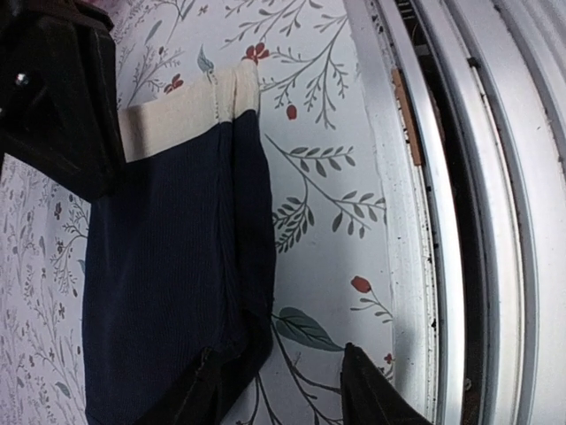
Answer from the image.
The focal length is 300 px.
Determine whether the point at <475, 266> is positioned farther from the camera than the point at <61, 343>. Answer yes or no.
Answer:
no
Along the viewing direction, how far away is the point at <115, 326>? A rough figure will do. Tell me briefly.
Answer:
About 162 millimeters.
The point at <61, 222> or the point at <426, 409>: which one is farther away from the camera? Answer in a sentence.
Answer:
The point at <61, 222> is the more distant one.
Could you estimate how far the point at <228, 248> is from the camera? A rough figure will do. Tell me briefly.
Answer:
Depth: 138 millimeters.
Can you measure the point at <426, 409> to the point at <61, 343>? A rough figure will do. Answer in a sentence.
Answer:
It's about 291 millimeters.
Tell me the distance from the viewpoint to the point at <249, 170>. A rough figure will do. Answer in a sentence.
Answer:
The depth is 146 millimeters.
